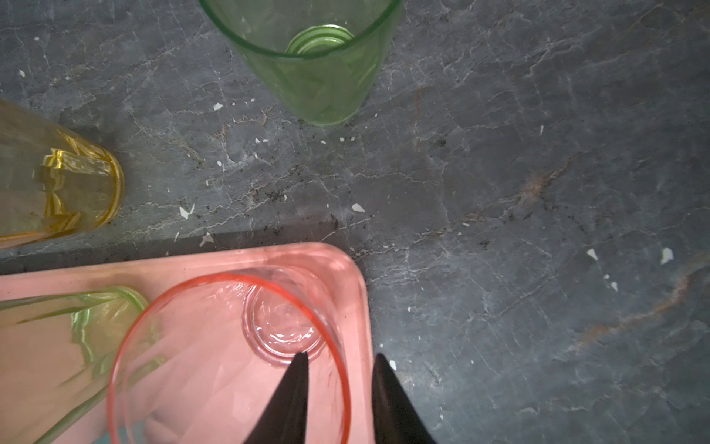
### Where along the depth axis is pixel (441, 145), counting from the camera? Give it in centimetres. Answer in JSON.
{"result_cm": 17.3}

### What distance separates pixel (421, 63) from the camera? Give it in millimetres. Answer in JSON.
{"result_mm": 174}

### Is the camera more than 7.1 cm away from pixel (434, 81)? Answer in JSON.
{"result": true}

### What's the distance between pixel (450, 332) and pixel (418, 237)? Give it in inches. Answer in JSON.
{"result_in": 2.6}

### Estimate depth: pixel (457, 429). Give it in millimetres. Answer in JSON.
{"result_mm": 172}

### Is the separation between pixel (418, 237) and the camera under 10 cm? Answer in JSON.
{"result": false}

